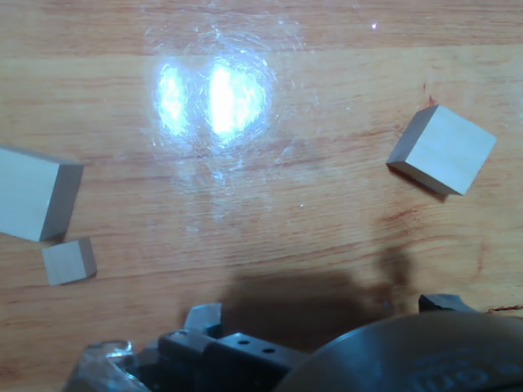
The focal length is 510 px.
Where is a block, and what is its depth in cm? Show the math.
Position in the image: (441, 152)
Edges: (406, 129), (478, 171)
Size in pixels = sqrt((478 - 406)^2 + (171 - 129)^2) = 83 px
Physical size: about 6.2 cm
Depth = focal length * physical size / size in pixels = 510 * 6.2 / 83 = 38.1 cm
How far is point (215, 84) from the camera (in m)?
0.424
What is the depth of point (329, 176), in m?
0.426
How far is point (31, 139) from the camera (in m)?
0.427
